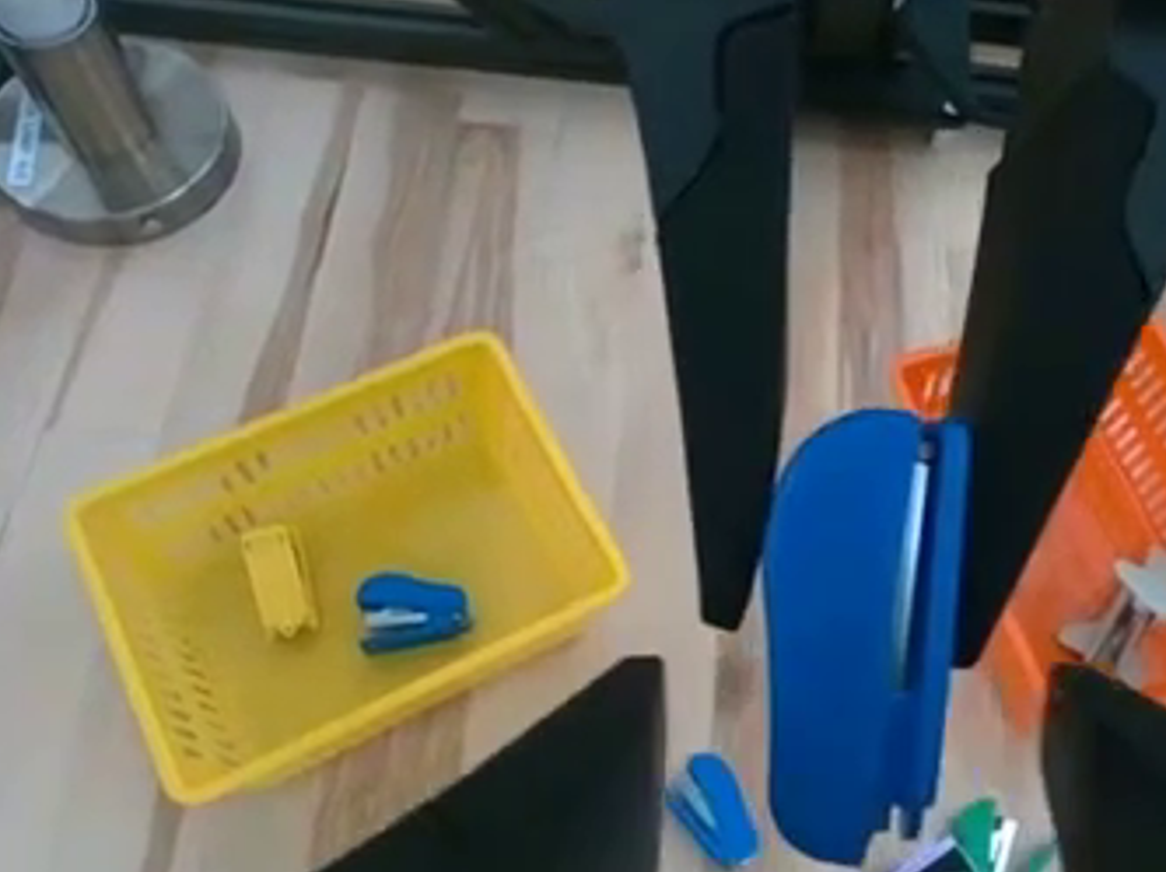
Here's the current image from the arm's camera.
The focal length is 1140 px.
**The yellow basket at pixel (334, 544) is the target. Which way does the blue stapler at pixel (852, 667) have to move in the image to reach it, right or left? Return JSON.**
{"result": "left"}

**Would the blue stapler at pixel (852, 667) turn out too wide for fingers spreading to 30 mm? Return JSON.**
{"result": false}

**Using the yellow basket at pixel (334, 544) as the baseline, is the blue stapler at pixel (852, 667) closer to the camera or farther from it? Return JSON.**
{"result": "closer"}

